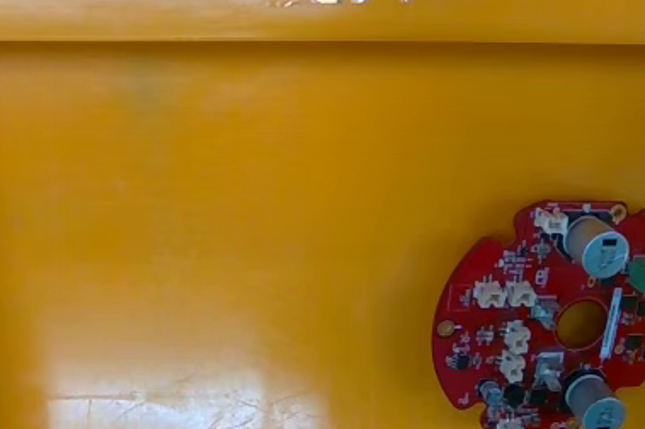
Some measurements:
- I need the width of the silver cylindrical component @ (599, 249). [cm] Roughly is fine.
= 2
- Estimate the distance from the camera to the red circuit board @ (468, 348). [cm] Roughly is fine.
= 23
